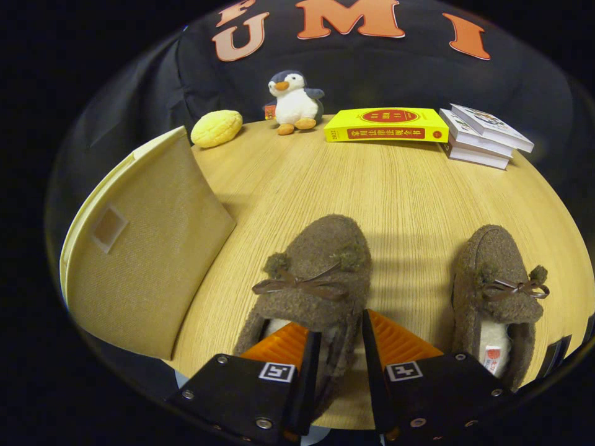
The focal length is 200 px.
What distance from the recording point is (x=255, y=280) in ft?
0.71

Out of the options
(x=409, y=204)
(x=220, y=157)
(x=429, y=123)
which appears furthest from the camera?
(x=220, y=157)

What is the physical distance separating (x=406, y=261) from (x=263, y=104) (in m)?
0.84

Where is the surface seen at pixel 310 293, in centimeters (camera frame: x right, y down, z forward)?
(0.7, 5.2, 12.3)

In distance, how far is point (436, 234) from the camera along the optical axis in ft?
0.66

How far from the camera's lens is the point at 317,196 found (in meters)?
0.29

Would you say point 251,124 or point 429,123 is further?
point 251,124

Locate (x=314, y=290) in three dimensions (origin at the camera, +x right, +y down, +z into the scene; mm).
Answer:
(10, 50, 124)

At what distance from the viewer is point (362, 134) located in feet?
1.19

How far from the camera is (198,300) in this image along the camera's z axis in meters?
0.21

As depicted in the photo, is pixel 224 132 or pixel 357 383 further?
pixel 224 132

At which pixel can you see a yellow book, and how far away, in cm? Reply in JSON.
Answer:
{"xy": [387, 126], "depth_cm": 32.7}

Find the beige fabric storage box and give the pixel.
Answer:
[148,248]

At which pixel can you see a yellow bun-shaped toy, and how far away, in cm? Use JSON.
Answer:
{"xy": [216, 128], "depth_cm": 49.7}

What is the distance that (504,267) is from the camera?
93 millimetres

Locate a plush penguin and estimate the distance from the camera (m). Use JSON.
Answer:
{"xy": [294, 102], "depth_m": 0.437}

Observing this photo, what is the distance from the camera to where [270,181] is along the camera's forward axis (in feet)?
1.15

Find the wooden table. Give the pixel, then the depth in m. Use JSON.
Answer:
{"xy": [396, 186], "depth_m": 0.274}

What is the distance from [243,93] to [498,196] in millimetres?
946

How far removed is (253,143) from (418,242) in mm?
477

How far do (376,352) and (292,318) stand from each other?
0.182 ft

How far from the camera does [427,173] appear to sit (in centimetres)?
28.1
